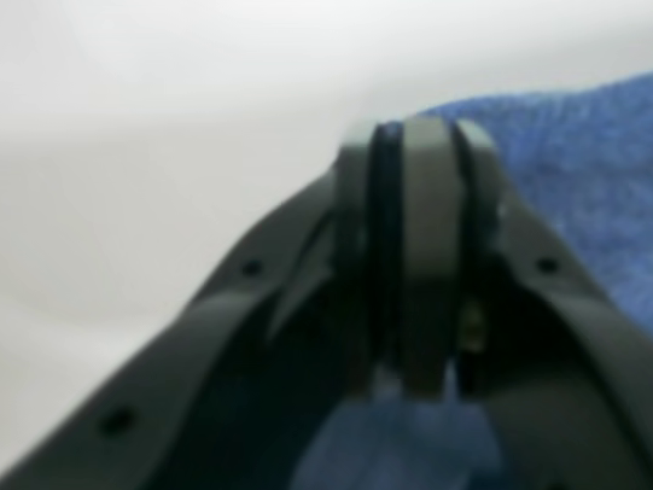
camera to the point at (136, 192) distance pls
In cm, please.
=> 22.9 cm
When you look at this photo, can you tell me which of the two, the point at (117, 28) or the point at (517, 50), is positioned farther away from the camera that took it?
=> the point at (117, 28)
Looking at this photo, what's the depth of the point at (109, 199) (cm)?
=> 23.1 cm
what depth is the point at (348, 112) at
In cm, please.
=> 21.1 cm
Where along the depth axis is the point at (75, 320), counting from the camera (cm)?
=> 23.2 cm
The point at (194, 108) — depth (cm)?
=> 22.6 cm
